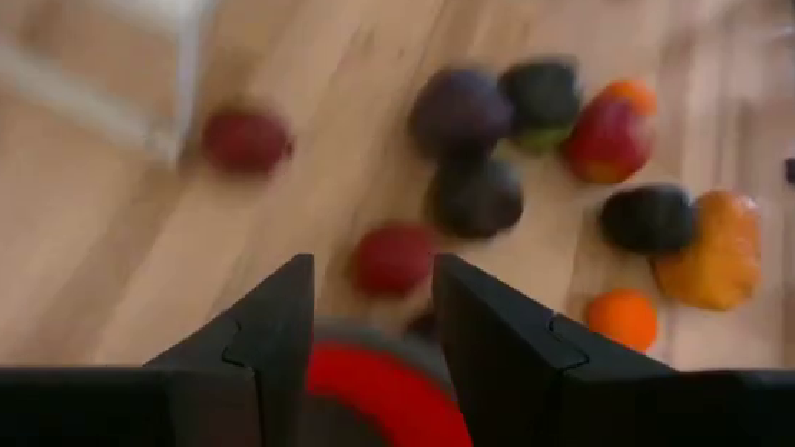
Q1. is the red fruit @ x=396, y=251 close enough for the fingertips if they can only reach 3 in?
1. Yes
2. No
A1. 2

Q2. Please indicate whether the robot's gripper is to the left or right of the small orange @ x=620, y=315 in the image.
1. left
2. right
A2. 1

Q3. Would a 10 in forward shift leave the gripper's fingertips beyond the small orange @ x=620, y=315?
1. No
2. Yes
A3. 2

